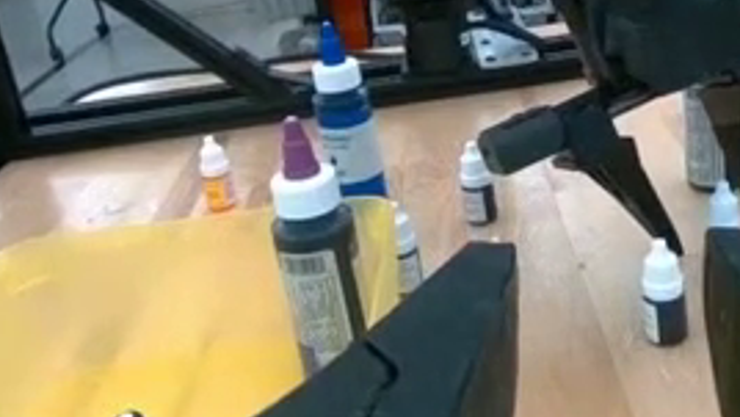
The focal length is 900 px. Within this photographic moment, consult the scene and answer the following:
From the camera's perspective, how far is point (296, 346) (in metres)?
0.444

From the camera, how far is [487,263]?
3.66 inches

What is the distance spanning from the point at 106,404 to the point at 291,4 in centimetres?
256.3

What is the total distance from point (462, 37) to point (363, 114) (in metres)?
0.230

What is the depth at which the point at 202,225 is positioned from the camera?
0.442 m

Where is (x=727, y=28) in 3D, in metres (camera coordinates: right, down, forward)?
(0.149, -0.074, 0.348)

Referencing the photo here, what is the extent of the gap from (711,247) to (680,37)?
27.7 cm

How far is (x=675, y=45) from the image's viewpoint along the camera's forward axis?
13.83 inches

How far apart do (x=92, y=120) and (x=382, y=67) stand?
24.5 cm

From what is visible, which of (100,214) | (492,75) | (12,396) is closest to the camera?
(12,396)

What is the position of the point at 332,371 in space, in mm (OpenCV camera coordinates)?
(-2, 12, 72)

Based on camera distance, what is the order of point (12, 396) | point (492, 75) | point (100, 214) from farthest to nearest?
point (492, 75), point (100, 214), point (12, 396)

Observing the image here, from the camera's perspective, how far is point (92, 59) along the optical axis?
12.240 ft

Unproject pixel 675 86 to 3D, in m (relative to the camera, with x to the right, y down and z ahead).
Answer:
(0.131, -0.052, 0.364)

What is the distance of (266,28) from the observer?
3.111 m

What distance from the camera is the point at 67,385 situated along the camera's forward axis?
0.454 metres

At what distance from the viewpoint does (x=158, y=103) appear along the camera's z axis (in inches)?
31.90

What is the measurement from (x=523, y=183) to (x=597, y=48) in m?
0.183

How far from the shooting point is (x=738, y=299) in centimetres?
8.8

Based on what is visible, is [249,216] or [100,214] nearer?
[249,216]

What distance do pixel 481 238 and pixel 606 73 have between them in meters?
0.146

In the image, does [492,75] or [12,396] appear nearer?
[12,396]
